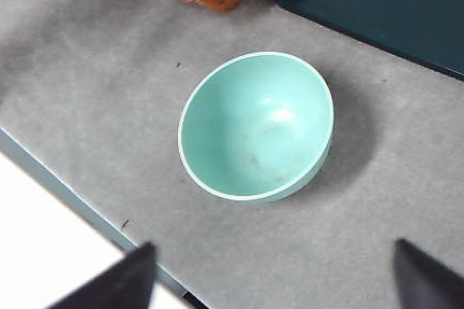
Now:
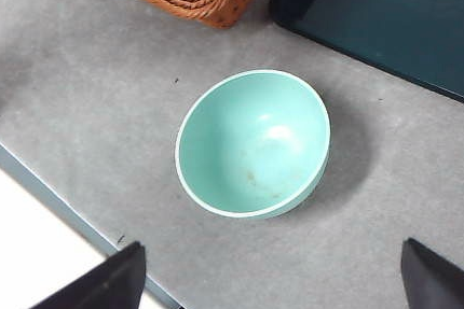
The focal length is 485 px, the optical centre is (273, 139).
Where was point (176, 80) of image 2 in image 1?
[178, 64]
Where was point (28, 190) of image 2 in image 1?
[32, 175]
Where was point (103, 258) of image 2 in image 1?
[107, 243]
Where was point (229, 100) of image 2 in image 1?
[231, 83]
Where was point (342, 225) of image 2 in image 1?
[346, 208]
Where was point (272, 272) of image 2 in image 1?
[276, 255]
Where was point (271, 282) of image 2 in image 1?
[275, 265]
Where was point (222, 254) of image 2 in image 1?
[227, 238]
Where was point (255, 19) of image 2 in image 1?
[256, 2]
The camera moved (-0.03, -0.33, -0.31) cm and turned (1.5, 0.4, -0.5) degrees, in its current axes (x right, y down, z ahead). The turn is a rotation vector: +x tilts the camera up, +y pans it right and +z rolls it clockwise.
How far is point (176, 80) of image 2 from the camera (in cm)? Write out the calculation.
Match in image 1: (178, 64)
Lens distortion: small
With the camera's turn undone = (178, 64) rotated by (-1.5, -0.4, 0.5) degrees = (175, 76)
Shift in y = 76 - 80 = -4 px, too small to triangulate
Estimated depth ≈ 47.7 cm
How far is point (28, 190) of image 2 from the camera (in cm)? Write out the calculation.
Match in image 1: (32, 175)
Lens distortion: small
With the camera's turn undone = (32, 175) rotated by (-1.5, -0.4, 0.5) degrees = (27, 186)
Shift in y = 186 - 190 = -4 px, too small to triangulate
Estimated depth ≈ 47.0 cm
